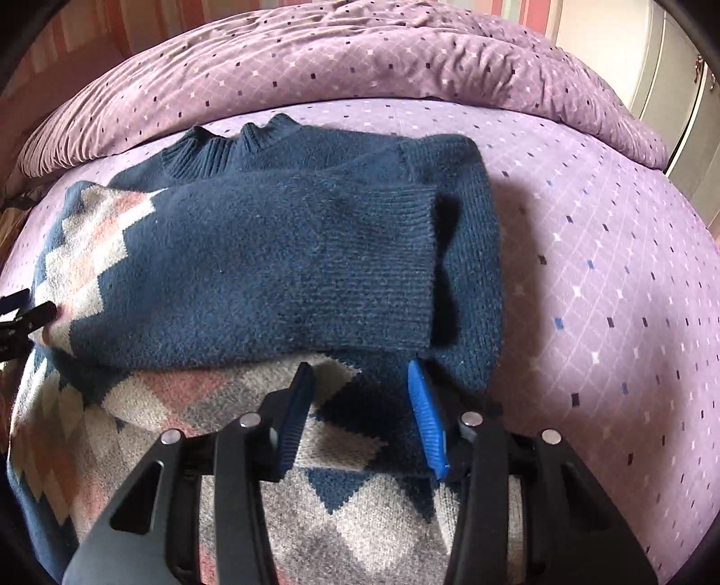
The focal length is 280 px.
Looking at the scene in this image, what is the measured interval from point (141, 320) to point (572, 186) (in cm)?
37.8

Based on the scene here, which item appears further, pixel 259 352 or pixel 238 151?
pixel 238 151

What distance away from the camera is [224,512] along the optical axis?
0.040 m

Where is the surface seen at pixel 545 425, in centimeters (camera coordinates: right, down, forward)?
(9.9, 7.0, 11.2)

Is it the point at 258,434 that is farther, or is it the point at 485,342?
the point at 485,342

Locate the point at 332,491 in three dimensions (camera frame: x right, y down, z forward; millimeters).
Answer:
(-12, 82, 95)

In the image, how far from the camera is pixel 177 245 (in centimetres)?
13.8

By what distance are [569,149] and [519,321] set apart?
0.325 meters

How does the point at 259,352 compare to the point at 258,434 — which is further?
the point at 259,352

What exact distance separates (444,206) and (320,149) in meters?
0.114

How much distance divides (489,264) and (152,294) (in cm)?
17.6

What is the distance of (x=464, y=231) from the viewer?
0.127m

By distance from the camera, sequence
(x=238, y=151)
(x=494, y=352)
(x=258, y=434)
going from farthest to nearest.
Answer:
(x=238, y=151), (x=494, y=352), (x=258, y=434)

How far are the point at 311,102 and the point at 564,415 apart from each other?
0.434 metres

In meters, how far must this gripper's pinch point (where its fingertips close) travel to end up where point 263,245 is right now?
0.079

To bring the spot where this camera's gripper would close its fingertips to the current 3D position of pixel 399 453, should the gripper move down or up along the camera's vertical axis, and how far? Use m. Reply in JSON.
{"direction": "down", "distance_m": 0.025}

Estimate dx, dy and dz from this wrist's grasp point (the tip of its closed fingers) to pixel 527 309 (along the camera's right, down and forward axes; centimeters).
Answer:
(10.1, -2.8, 1.9)

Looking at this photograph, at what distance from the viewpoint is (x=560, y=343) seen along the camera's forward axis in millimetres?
135

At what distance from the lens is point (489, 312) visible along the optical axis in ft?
0.352

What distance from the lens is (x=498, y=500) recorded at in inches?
1.72

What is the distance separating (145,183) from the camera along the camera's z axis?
0.211 m

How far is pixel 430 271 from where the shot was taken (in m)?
0.113

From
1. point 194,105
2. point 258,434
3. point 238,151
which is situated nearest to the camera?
point 258,434

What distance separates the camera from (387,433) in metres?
0.100

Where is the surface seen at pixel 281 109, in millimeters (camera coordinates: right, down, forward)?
(-110, -257, 308)

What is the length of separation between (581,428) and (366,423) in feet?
0.416

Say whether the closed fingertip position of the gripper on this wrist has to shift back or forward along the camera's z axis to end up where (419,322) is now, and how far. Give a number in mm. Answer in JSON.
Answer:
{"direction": "back", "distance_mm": 25}
